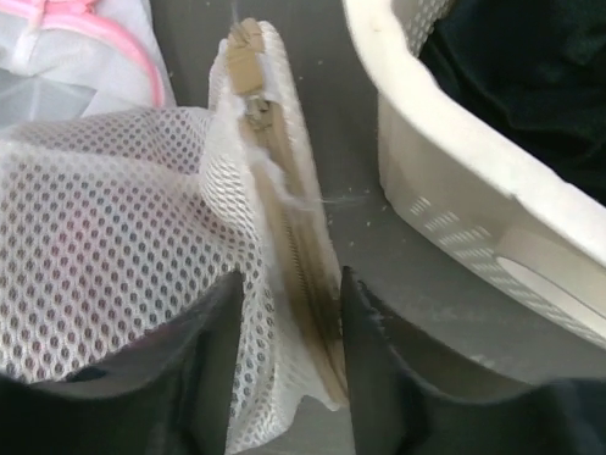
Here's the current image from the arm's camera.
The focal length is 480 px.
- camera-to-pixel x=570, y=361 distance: 266 mm
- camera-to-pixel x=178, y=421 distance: 69 mm
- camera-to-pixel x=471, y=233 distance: 179 mm
